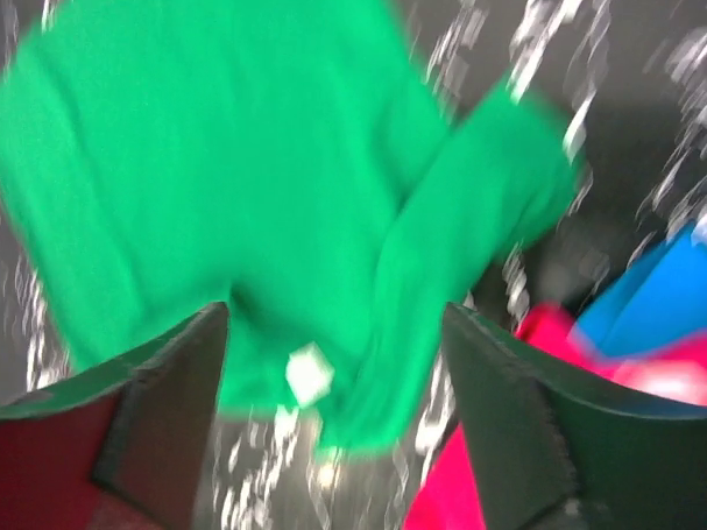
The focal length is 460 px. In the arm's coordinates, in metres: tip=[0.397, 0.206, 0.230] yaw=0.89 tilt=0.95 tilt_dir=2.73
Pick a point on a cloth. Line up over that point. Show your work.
Cloth: at (654, 305)
Spot straight below the gripper: (431, 288)
Offset right in the picture ≈ 0.133 m
Offset up in the picture ≈ -0.009 m
Picture right, in the arm's axes = (cos(yaw), sin(yaw)) = (cos(0.89), sin(0.89)) = (0.629, 0.777)
Picture up, in the arm's axes = (-sin(yaw), cos(yaw)) = (-0.777, 0.629)
Move = offset right × picture right + offset up × picture up = 0.133 × (0.629, 0.777) + (-0.009) × (-0.777, 0.629) = (0.091, 0.098) m
New position = tip + move = (0.397, 0.206) + (0.091, 0.098) = (0.488, 0.304) m
Distance to move = √(0.091² + 0.098²) = 0.134 m
Already lined up (within 0.02 m)? 0.134 ≥ 0.02, so no
